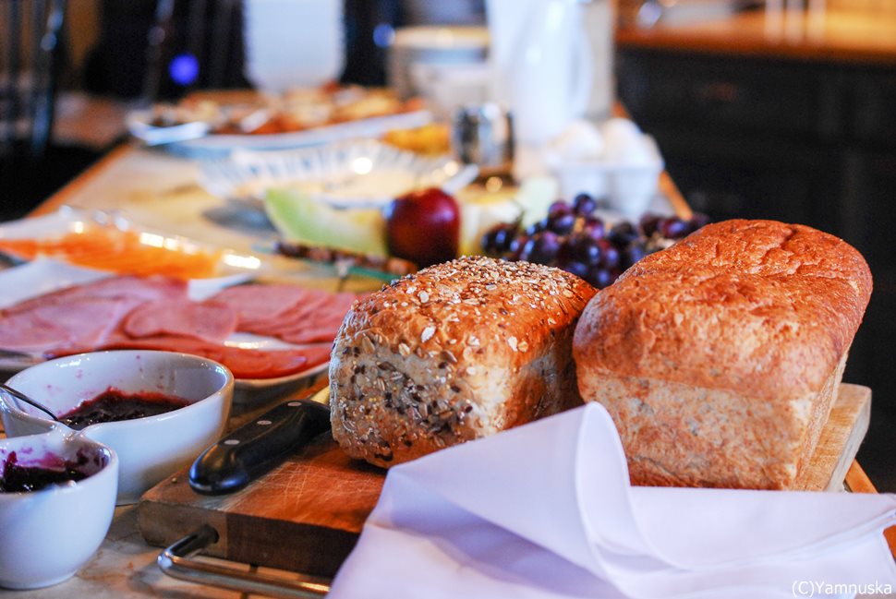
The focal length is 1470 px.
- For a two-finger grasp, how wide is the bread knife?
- 3 cm
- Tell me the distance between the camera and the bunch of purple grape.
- 118 cm
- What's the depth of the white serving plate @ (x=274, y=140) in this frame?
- 189 cm
